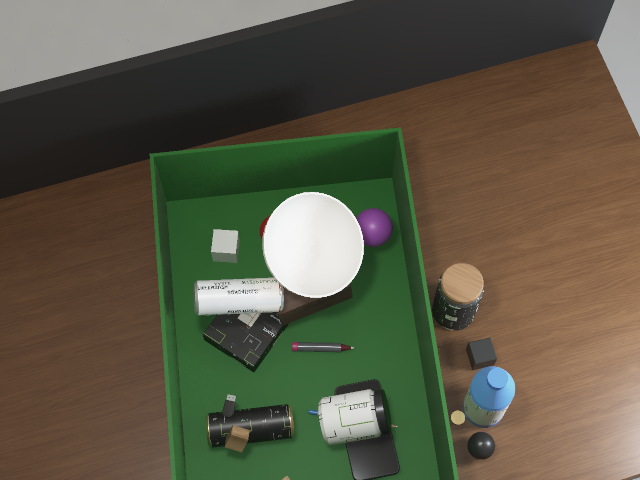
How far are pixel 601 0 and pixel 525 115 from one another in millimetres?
233

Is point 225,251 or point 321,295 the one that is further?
point 225,251

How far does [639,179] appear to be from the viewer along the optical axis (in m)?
2.02

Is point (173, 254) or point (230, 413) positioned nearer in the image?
point (230, 413)

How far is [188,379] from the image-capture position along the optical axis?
1879 millimetres

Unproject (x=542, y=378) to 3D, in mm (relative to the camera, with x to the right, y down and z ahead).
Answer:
(356, 222, 1882)

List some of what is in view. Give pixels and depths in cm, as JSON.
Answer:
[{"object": "jar", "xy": [458, 296], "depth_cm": 179.4}, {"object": "bowl", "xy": [313, 245], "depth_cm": 184.0}]

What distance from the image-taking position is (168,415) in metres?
1.69

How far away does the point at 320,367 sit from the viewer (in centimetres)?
188.6

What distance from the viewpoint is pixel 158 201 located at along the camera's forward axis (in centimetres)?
184.9

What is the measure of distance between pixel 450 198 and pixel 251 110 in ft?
1.22

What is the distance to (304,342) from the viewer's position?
1890 millimetres

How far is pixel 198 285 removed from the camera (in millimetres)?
1767

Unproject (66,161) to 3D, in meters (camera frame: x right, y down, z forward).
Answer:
(-0.423, -0.131, 1.960)

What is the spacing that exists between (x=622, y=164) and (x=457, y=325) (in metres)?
0.43

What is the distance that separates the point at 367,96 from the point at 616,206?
0.47m

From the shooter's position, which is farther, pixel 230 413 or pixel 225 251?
pixel 225 251

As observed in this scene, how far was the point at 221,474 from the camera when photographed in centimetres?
181.9
